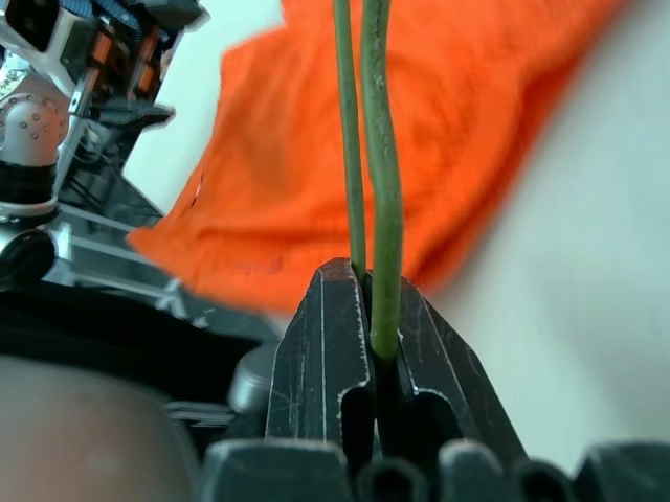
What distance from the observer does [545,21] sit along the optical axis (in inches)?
6.91

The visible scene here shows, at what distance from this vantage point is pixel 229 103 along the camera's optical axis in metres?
0.39

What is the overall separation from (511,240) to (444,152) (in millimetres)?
51

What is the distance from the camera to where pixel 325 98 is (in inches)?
11.39

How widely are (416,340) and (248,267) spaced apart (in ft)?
0.76

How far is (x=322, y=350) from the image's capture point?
0.06 metres

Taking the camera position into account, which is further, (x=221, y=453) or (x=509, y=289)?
(x=509, y=289)

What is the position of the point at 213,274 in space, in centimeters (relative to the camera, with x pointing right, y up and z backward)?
(-8.7, -1.8, -31.0)

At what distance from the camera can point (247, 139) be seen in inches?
14.09

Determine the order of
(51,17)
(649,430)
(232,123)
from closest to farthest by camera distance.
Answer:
(649,430)
(51,17)
(232,123)

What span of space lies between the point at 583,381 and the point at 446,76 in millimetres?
149

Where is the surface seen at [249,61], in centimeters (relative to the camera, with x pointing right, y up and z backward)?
(-7.3, 17.4, -37.7)

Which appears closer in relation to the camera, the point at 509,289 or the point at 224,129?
the point at 509,289

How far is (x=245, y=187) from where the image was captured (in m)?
0.34

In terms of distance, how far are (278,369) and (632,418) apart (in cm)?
13.1

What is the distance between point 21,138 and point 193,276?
0.649 feet

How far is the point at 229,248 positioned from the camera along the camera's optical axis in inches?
12.44

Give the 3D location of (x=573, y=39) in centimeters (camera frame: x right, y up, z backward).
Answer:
(10.0, 8.7, -16.8)

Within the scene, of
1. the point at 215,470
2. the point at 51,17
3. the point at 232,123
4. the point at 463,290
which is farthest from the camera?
the point at 232,123

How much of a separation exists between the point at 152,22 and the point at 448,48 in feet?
0.72

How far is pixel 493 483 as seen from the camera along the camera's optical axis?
0.05m

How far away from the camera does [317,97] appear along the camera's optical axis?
29.5cm

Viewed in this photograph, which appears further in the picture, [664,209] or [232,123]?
[232,123]
